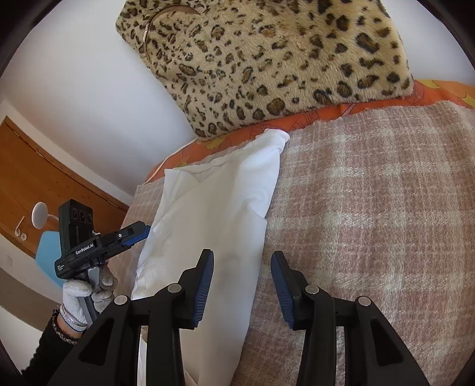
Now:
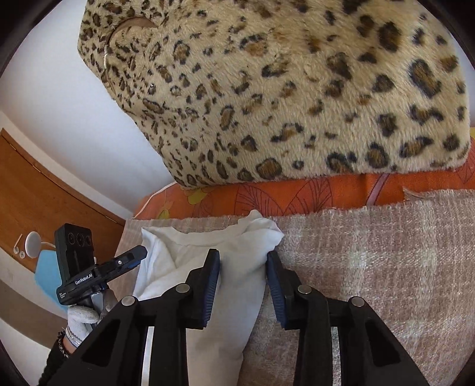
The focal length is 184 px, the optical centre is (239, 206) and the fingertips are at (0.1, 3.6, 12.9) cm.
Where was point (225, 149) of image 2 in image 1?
[244, 97]
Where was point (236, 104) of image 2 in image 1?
[254, 65]
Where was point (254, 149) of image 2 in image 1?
[265, 93]
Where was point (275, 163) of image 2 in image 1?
[280, 100]
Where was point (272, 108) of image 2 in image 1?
[278, 67]
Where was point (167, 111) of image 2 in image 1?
[200, 73]
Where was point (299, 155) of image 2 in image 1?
[295, 94]
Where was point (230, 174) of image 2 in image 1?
[247, 114]
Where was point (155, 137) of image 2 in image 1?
[183, 96]
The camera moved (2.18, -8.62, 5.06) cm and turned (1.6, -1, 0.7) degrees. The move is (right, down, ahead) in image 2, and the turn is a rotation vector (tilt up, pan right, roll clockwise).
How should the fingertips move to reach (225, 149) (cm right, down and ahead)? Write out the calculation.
In image 1: (244, 97)
Lens distortion: too large to triangulate
Depth ≈ 16.9 cm
Right of the camera ≈ -1.4 cm
Down from the camera ≈ -5.4 cm
Offset = (right, down, depth) - fingertips = (-1.4, -5.4, 16.9) - (0.1, 3.6, 12.9) = (-1.5, -9.0, 4.0) cm
Would closing now pinch that exact spot? no
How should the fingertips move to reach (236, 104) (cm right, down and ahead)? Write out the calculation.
In image 1: (254, 65)
Lens distortion: too large to triangulate
Depth ≈ 12.8 cm
Right of the camera ≈ -0.2 cm
Down from the camera ≈ -8.0 cm
Offset = (right, down, depth) - fingertips = (-0.2, -8.0, 12.8) - (0.1, 3.6, 12.9) = (-0.3, -11.6, -0.1) cm
Would closing now pinch that exact spot? no
